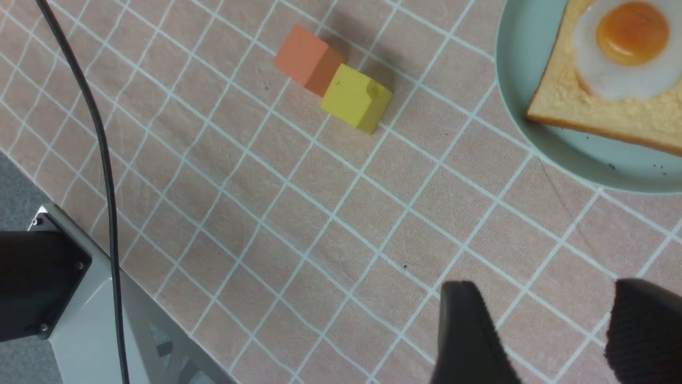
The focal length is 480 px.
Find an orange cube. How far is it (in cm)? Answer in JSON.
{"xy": [309, 60], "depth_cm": 36.0}
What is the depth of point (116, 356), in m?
0.459
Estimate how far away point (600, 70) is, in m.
0.286
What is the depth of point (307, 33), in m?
0.362
